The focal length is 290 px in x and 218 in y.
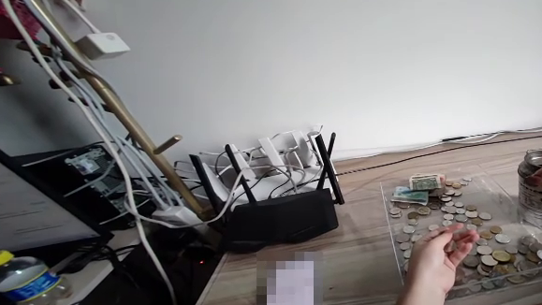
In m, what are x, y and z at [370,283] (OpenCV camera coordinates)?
(0.145, 0.270, 0.461)

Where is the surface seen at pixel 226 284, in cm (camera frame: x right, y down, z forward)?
(-6.0, 28.5, 59.1)

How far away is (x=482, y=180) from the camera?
1.862 ft

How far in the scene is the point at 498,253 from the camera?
1.283 feet

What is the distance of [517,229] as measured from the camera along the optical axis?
0.421m

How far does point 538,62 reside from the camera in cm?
82.5

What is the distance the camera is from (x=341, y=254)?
0.537m

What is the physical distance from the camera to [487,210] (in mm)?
484

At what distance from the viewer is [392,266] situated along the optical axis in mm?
468

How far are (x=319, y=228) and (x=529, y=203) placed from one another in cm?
39.4

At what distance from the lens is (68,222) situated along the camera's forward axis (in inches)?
30.77

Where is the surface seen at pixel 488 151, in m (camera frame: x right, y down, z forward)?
(0.591, 0.009, 0.693)

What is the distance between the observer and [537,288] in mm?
328

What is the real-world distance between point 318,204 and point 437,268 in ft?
1.088
